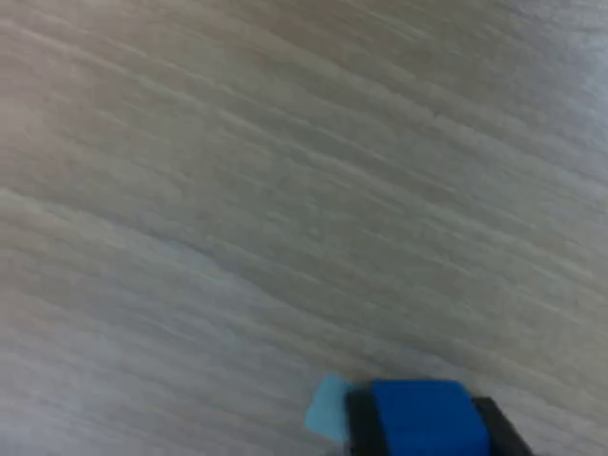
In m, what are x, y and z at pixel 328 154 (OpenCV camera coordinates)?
(0.006, -0.019, 0.149)

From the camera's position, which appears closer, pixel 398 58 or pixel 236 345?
pixel 398 58

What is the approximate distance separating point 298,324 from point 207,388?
33 millimetres

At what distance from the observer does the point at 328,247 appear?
15.5 centimetres

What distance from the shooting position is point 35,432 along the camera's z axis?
0.562 ft

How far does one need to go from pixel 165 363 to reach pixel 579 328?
0.374ft

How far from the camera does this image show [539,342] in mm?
160

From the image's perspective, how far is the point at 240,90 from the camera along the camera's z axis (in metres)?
0.15

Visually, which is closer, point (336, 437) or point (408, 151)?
point (408, 151)

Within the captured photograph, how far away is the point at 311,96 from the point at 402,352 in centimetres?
7.4

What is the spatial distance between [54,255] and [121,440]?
58 mm

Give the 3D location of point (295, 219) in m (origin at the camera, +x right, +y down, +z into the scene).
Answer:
(-0.002, -0.003, 0.153)

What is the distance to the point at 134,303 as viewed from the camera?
160 millimetres

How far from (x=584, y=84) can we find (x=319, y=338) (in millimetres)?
94

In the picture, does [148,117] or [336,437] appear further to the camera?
[336,437]

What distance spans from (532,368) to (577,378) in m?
0.01

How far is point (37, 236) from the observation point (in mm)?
156

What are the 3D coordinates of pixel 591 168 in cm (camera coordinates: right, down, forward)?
(7.3, -1.5, 14.8)

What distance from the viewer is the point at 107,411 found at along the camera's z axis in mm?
169

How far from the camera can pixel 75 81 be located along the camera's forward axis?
0.15m

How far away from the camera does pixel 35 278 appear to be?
16.0cm
